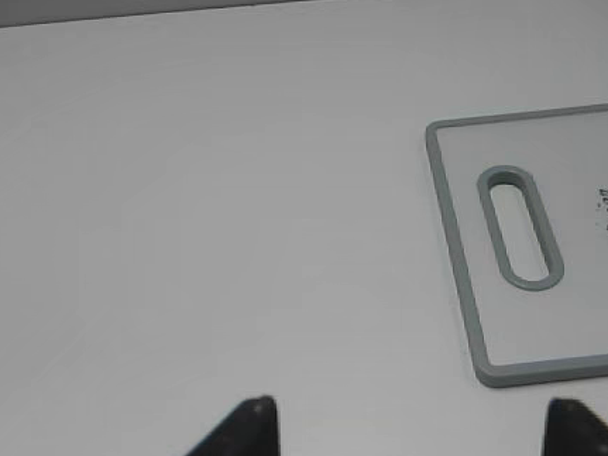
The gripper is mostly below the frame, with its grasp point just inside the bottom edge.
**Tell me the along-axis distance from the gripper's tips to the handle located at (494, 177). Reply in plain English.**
36.7 centimeters from the fingertips.

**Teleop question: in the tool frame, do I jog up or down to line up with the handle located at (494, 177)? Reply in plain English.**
You'd move down.

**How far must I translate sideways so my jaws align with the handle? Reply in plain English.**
6.3 centimeters to the right, more or less.

